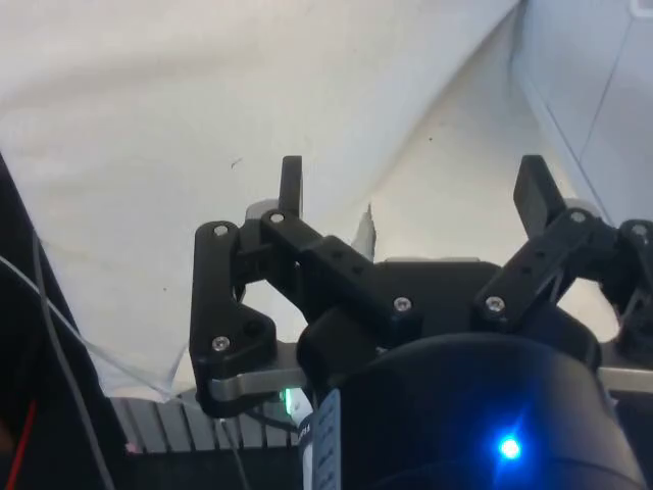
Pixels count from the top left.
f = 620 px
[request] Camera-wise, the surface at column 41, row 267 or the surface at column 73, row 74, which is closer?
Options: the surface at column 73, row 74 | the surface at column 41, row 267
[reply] the surface at column 73, row 74
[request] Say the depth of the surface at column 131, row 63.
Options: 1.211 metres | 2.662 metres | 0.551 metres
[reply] 0.551 metres
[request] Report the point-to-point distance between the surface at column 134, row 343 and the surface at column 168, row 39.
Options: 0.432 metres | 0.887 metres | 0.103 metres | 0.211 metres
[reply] 0.432 metres
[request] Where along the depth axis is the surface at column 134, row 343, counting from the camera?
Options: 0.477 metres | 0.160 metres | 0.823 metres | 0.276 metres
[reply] 0.823 metres
